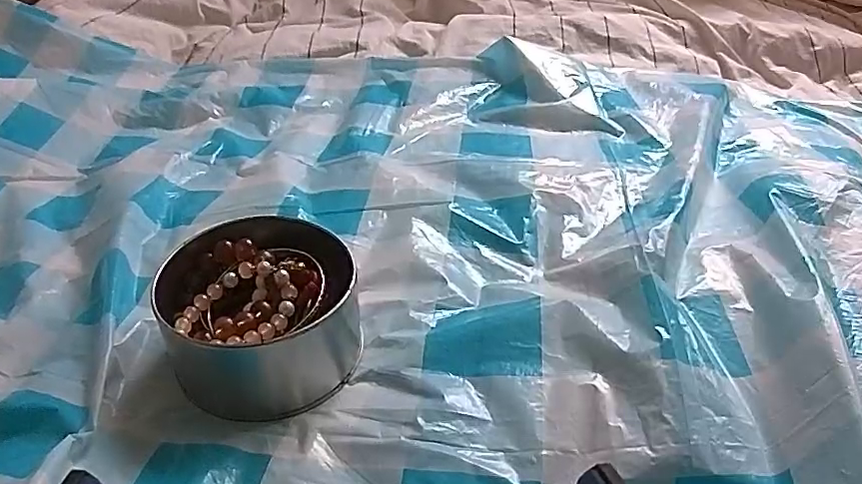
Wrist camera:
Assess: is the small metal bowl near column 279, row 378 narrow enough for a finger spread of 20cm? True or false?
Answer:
true
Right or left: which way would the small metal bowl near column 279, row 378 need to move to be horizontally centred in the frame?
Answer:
right
